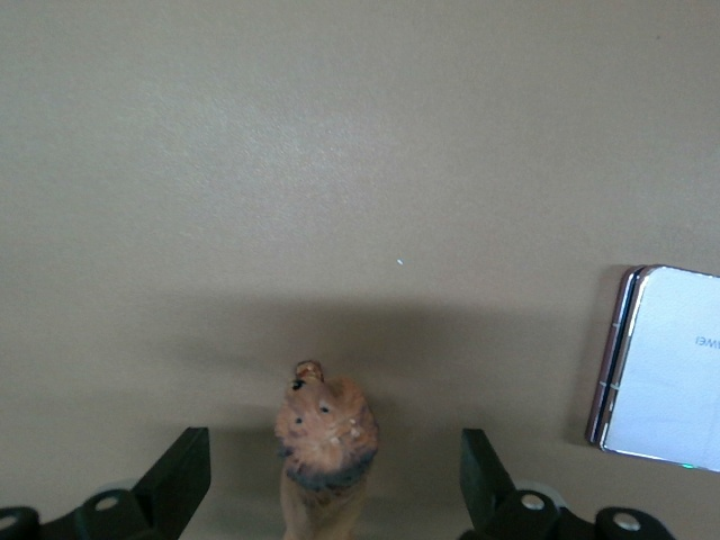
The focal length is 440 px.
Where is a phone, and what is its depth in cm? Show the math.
Position in the image: (656, 404)
Edge pixels: (651, 458), (689, 271)
Size in the image = sqrt((689 - 651)^2 + (458 - 271)^2) = 191 px
Real size ≈ 8.5 cm
Depth = focal length * real size / size in the image = 440 * 8.5 / 191 = 19.6 cm
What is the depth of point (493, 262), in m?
0.195
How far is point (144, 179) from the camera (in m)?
0.184
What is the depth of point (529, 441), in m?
0.203
